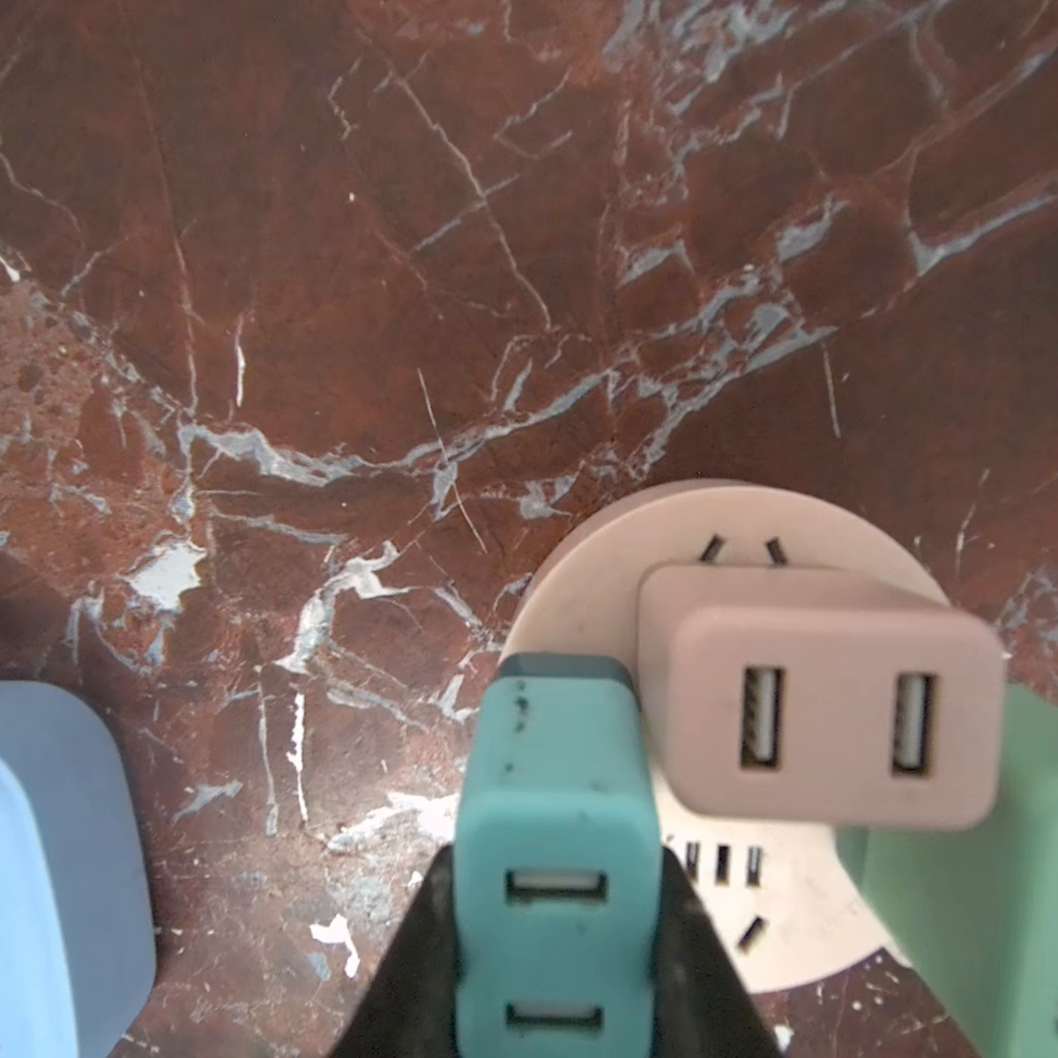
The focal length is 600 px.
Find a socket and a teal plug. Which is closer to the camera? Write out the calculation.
Socket: at (789, 912), depth ~ 12.3 cm
Teal plug: at (560, 835), depth ~ 7.2 cm
Compare the depths: 7.2 < 12.3
Closer to the camera: teal plug
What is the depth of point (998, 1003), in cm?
7.7
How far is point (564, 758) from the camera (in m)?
0.080
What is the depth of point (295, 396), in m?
0.148
